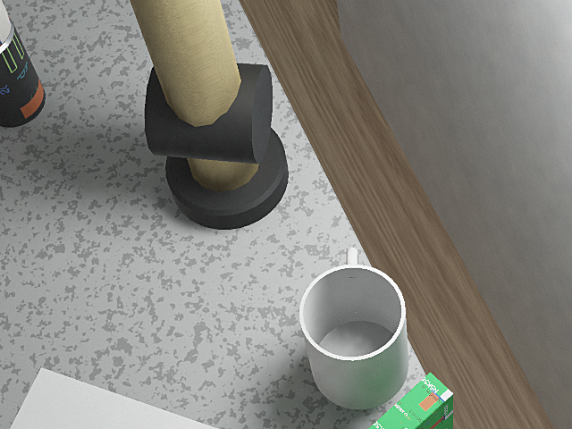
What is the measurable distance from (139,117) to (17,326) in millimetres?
255

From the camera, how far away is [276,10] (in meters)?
2.36

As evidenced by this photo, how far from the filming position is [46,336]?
1.20 meters

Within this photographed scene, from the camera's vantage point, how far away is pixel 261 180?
122.0 centimetres

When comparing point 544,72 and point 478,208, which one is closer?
point 544,72

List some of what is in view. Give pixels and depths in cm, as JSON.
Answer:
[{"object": "mug", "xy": [356, 327], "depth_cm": 116.6}]

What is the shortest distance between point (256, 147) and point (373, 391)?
0.24 meters

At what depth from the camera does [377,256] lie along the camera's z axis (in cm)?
208.4

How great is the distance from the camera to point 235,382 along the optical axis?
1.16 m

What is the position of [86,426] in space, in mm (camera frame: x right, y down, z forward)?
(-181, 192, 1151)

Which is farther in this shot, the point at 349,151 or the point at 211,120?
the point at 349,151

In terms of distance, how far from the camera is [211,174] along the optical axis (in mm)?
1193

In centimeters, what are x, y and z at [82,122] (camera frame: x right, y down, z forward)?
(-21.1, -9.5, 132.0)

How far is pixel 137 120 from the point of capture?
1.31 m

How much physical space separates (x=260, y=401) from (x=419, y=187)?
104.8cm

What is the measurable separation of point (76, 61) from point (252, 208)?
11.46 inches

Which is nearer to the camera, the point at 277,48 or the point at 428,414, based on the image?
the point at 428,414

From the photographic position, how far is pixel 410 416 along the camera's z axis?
3.392ft
